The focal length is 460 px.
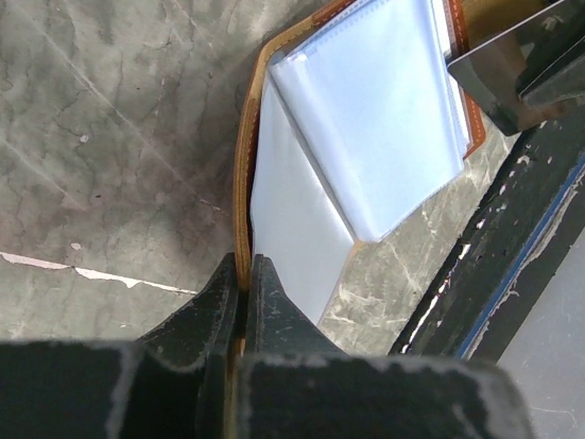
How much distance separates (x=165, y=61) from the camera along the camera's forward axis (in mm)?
138

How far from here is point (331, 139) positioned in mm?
169

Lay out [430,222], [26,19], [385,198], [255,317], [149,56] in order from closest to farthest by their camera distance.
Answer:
[255,317] → [26,19] → [149,56] → [385,198] → [430,222]

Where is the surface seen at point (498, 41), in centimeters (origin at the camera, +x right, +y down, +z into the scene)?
(8.1, -7.0, 18.2)

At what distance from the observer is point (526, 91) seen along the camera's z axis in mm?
197

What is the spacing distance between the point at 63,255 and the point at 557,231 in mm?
303

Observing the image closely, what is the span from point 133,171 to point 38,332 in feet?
0.21

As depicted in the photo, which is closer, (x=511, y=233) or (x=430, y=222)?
(x=430, y=222)

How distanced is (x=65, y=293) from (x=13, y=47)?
80 millimetres

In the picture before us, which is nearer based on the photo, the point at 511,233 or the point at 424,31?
the point at 424,31

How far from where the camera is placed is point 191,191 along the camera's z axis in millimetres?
162

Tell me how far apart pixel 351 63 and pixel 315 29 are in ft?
0.06

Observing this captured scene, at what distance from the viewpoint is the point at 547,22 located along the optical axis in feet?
0.58

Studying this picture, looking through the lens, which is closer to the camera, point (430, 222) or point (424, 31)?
point (424, 31)

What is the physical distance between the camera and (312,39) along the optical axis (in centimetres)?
15.2

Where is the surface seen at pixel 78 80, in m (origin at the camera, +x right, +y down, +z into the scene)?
(-0.062, -0.040, 0.127)

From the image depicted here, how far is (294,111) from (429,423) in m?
0.14

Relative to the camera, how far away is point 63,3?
4.63 inches

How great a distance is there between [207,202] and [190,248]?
0.062 feet

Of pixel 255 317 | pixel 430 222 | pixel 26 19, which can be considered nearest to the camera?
pixel 255 317

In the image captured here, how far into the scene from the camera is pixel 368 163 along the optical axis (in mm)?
182

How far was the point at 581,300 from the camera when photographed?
1.298ft

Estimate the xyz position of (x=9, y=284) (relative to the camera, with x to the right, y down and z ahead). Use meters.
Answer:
(-0.090, 0.021, 0.141)
